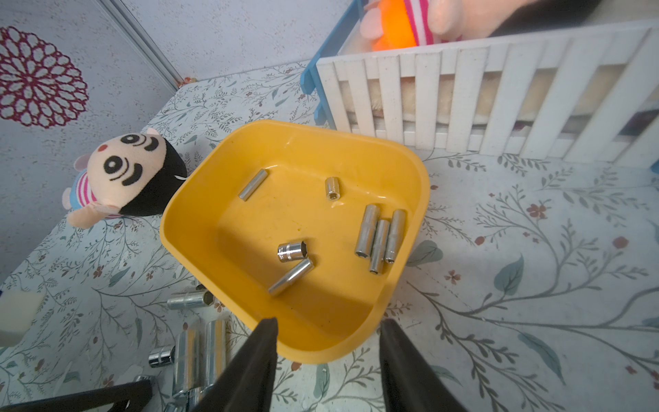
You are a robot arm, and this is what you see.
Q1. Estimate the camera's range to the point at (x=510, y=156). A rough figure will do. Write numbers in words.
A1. Two hundred twenty-three millimetres.

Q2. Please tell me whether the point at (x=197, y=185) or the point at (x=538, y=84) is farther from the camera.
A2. The point at (x=197, y=185).

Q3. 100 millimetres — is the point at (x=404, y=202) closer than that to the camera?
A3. No.

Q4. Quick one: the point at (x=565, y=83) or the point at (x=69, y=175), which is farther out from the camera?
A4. The point at (x=69, y=175).

